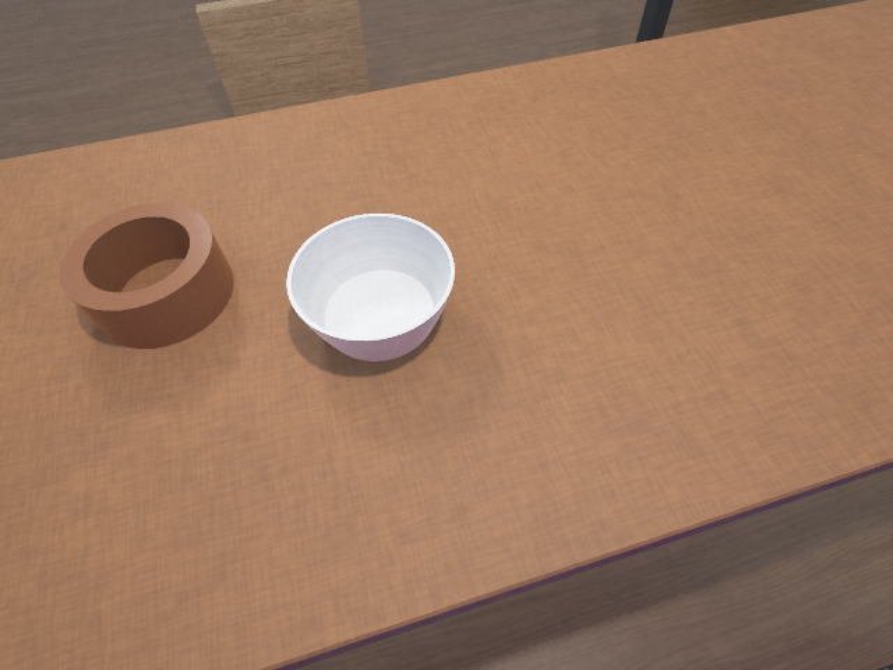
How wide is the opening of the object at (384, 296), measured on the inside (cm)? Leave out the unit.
11.3

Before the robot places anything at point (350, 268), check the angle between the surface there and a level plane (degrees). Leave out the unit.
69

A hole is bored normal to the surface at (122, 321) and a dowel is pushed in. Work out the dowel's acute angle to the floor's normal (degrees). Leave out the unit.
90

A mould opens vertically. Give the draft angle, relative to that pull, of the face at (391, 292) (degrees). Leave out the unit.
90

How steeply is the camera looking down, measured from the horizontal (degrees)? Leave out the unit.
55

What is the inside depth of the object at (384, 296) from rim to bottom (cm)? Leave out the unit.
4.6

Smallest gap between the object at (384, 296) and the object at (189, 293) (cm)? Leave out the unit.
6.4

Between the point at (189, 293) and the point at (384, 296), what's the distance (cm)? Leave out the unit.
14.2

